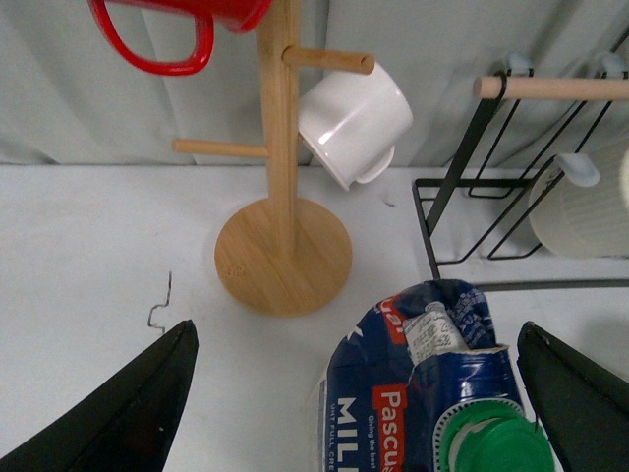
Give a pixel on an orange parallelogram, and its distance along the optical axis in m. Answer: I can't tell, because I don't see any orange parallelogram.
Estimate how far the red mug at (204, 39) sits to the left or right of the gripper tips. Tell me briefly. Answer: 0.054 m to the left, roughly.
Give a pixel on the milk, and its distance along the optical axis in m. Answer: (422, 392), 0.124 m
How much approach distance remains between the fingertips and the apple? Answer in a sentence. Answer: This image doesn't seem to have an apple in it.
